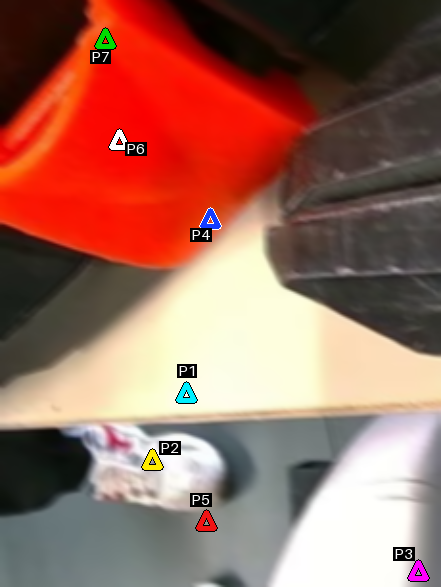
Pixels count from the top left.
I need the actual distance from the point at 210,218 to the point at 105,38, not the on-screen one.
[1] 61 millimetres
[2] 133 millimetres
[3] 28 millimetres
[3]
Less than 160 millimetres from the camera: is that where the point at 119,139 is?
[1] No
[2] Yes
[2]
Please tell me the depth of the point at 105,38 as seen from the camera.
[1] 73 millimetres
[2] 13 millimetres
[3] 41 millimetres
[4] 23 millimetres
[1]
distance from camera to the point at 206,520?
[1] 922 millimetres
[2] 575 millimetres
[1]
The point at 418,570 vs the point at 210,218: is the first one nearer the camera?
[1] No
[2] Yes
[1]
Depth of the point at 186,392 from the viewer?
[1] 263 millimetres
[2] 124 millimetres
[2]
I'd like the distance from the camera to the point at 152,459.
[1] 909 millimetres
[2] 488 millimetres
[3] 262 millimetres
[1]
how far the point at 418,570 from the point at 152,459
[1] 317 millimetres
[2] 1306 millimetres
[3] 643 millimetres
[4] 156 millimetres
[3]
